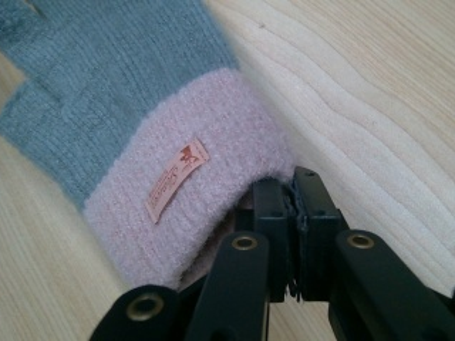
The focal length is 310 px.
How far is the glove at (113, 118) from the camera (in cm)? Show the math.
Real size ≈ 12.3 cm
Edge pixels: (49, 174), (217, 29)
Size in pixels = √((217 − 49)² + (174 − 29)²) = 222 px
Distance from the camera = focal length × real size ÷ size in pixels = 310 × 12.3 ÷ 222 = 17.2 cm
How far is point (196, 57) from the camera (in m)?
0.17
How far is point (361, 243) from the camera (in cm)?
7.0
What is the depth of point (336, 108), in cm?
17.4
